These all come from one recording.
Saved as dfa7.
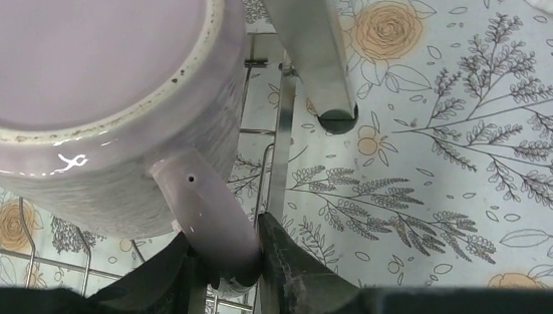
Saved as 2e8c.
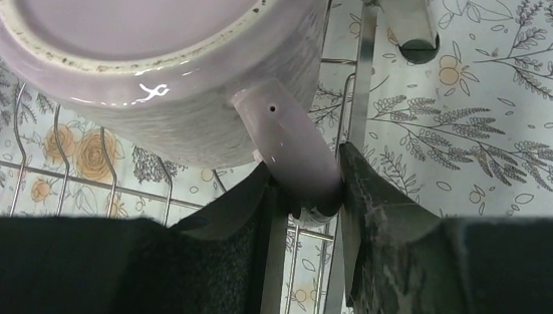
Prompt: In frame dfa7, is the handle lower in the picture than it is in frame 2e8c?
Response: yes

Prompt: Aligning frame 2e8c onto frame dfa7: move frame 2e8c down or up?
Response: down

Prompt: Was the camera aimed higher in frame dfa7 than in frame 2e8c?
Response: yes

